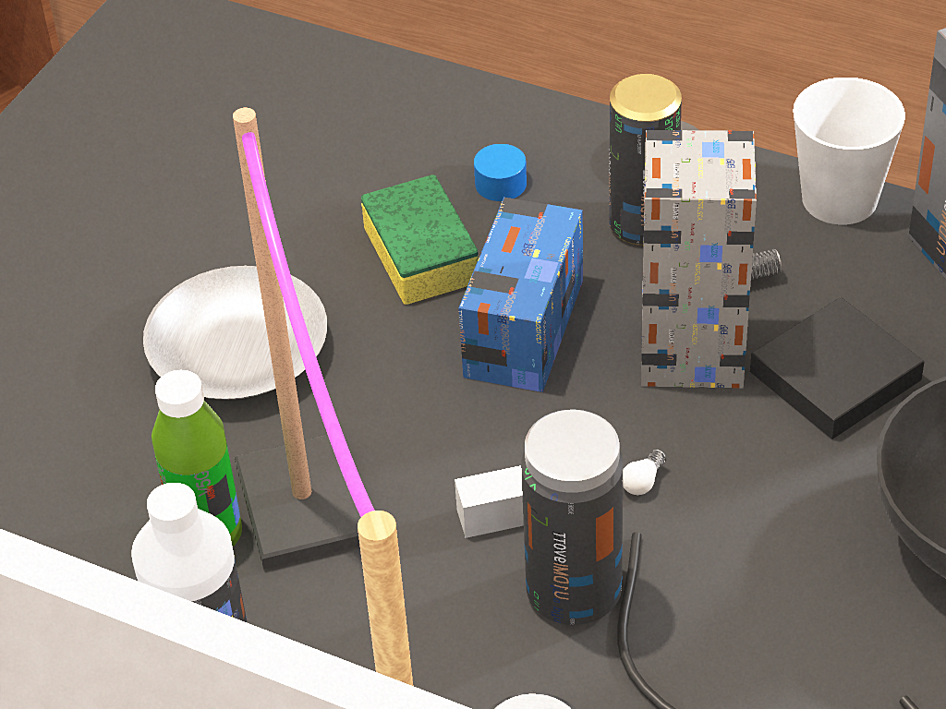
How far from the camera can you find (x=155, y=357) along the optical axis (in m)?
1.623

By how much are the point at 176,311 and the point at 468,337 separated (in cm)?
23.3

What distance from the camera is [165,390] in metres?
1.425

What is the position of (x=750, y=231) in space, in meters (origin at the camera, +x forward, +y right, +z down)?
(1.489, 0.187, -0.083)

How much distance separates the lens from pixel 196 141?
5.961 feet

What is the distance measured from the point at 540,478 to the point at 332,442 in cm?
23.9

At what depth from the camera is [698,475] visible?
61.00 inches

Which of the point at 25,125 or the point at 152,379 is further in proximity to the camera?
the point at 25,125

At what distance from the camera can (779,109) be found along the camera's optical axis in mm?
3182

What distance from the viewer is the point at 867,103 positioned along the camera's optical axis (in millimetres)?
1706

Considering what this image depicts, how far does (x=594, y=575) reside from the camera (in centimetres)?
142.4

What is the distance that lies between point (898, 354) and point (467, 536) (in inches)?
13.48

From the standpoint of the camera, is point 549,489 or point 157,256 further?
point 157,256

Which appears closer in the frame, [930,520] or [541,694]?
[541,694]

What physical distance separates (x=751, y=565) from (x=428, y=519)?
0.225 meters

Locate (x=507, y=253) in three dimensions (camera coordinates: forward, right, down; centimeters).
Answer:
(160.4, 2.5, -7.3)

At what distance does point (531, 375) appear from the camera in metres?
1.599
